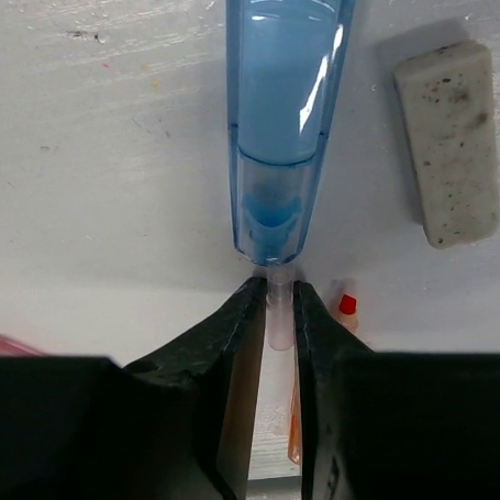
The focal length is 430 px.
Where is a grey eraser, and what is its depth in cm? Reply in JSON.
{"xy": [447, 143], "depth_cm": 10.8}
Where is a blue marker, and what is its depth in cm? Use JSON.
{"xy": [284, 115], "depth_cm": 10.1}
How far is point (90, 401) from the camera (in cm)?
3.3
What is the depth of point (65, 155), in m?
0.118
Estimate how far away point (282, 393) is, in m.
0.190
